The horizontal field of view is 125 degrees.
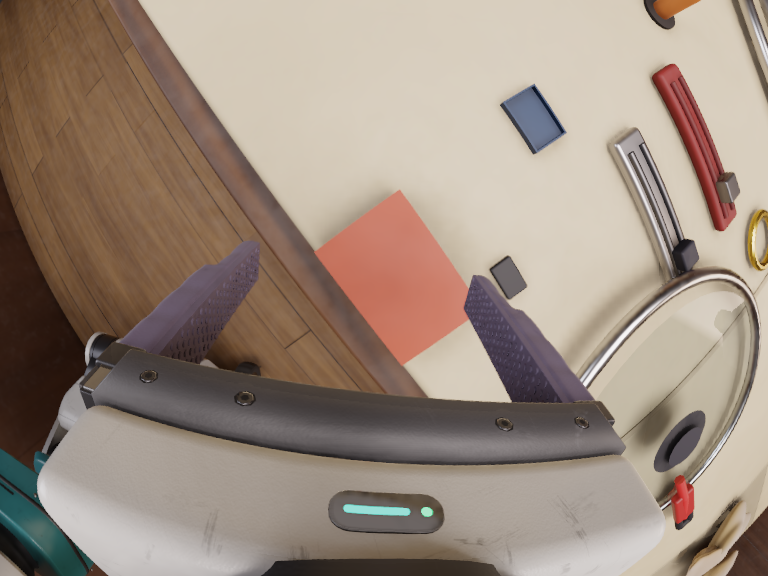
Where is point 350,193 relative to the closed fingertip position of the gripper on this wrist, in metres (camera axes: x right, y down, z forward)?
(-0.021, -0.083, 0.119)

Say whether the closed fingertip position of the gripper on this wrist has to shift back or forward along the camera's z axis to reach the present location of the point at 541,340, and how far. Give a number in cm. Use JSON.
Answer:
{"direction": "back", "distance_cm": 6.6}

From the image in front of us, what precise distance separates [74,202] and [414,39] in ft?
4.93

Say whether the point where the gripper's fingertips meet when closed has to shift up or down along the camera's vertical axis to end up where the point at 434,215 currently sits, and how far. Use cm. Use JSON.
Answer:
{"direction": "up", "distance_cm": 6.3}

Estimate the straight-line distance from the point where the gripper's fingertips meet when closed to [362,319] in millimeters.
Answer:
202

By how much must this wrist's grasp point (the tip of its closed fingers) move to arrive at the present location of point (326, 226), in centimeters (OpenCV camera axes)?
(-4.4, -5.2, 12.5)

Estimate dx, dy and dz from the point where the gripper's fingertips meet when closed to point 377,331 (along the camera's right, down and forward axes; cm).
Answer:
(0.5, 4.6, 10.3)

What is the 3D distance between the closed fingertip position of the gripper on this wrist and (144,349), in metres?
0.14

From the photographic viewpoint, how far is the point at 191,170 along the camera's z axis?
103.0 centimetres

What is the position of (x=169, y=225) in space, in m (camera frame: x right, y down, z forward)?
(-0.756, -0.220, 1.065)

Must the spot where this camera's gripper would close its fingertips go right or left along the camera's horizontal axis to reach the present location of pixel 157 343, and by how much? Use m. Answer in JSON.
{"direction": "left", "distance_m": 0.059}

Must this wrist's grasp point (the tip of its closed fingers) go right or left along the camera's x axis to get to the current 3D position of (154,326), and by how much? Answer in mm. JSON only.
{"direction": "left", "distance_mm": 65}

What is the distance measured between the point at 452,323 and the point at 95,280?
4.809 feet

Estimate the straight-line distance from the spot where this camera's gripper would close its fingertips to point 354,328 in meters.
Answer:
0.21

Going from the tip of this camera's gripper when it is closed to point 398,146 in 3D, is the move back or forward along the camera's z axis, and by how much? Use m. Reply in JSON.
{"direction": "forward", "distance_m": 0.110}

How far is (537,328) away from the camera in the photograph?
15.2cm

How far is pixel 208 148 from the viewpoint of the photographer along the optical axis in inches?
14.04

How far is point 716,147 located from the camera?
0.32 metres

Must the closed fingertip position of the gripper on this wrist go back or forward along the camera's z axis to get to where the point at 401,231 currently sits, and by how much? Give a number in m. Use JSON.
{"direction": "forward", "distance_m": 0.085}

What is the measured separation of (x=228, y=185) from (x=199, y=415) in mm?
368
